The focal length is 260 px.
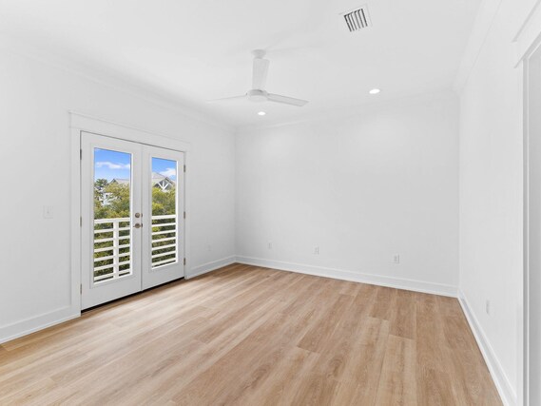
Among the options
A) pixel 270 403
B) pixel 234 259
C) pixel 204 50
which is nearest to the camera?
pixel 270 403

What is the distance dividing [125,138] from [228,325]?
102 inches

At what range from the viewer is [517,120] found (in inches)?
63.0

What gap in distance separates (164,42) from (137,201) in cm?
197

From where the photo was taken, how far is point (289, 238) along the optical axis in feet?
16.0

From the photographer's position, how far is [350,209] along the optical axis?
171 inches

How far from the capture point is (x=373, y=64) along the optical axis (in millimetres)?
2932

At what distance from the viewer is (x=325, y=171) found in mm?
4541

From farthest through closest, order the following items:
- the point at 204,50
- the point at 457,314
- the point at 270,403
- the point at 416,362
the point at 457,314
the point at 204,50
the point at 416,362
the point at 270,403

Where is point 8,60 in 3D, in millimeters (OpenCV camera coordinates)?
(-2421, -1314, 2330)

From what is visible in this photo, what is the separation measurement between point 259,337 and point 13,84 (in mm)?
3318

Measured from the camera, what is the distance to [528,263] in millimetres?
1484

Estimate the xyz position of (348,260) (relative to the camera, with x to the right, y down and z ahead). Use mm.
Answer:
(1250, 923, 4345)

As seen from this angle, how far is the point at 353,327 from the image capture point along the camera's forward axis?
2.75 meters

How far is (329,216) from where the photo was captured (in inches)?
177

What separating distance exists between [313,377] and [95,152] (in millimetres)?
3205

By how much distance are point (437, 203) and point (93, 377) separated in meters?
4.25

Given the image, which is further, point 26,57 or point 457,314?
point 457,314

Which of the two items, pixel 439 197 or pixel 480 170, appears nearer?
pixel 480 170

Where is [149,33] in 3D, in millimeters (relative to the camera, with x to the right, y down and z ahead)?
(-1077, -1503, 2306)

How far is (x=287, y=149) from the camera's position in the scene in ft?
16.0

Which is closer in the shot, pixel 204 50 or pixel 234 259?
pixel 204 50

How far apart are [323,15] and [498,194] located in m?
1.88
